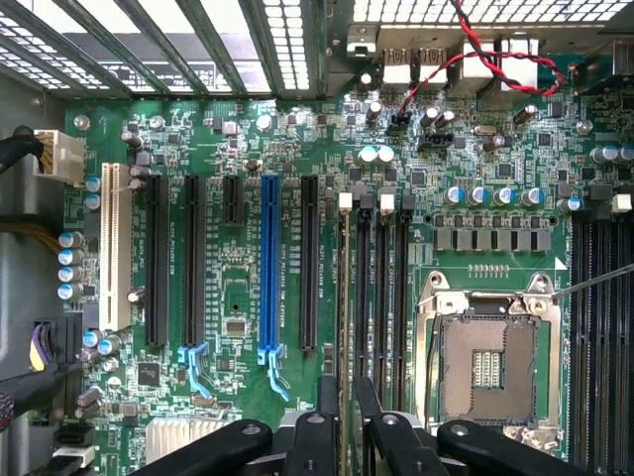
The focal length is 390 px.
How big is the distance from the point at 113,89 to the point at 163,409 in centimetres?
17.2

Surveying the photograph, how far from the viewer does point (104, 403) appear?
0.212 meters

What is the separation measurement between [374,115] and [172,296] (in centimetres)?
14.5

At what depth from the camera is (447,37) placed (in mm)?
180

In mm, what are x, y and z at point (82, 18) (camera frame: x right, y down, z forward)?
(-83, -80, 138)

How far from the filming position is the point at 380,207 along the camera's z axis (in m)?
0.190

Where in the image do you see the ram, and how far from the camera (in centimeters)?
[345, 297], 20.3 centimeters

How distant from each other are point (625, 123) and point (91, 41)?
26.9cm

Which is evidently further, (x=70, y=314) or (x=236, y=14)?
(x=70, y=314)

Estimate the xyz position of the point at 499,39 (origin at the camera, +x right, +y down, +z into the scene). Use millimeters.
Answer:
(85, -94, 178)

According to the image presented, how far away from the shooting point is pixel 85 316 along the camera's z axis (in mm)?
211

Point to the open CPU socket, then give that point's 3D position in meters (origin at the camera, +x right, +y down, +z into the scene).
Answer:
(484,366), at (0.090, 0.066, 0.207)

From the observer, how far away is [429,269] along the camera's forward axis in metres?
0.209

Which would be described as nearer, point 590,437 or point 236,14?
point 236,14

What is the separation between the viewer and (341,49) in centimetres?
19.2

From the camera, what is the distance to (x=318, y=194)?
0.206 m

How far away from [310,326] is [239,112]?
0.398 ft

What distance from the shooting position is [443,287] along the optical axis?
8.20 inches
